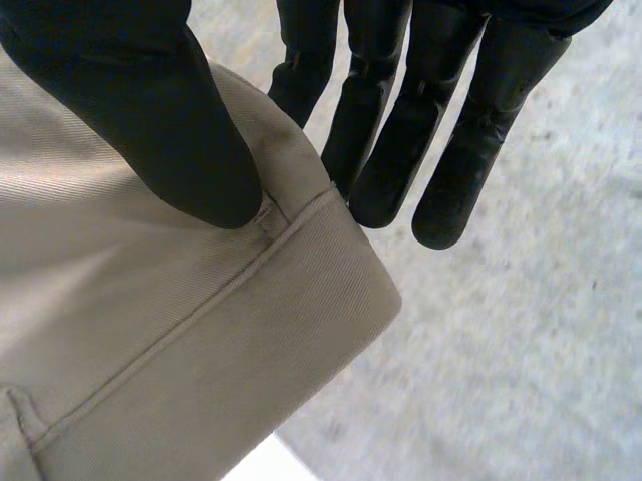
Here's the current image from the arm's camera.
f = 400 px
Comparing how far the spot at column 569, row 446 and the spot at column 307, row 418 are from the camera, the farther is the spot at column 307, row 418.
The camera's distance to the spot at column 407, row 368 comes out to 54 cm.
Measured from the camera, the closer of the spot at column 245, row 22 and the spot at column 431, row 447 is the spot at column 431, row 447.
